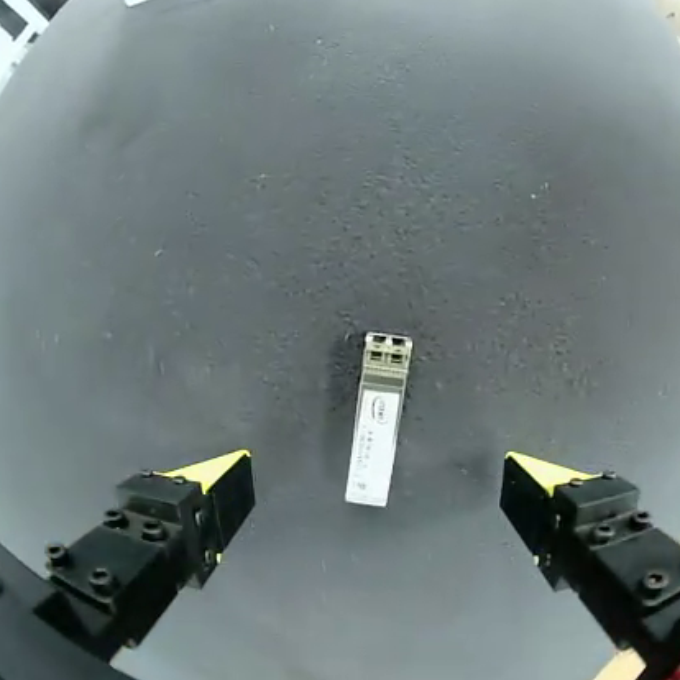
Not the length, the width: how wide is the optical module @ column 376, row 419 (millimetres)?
Something like 14 mm.
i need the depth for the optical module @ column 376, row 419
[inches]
Somewhere near 4.1 in.
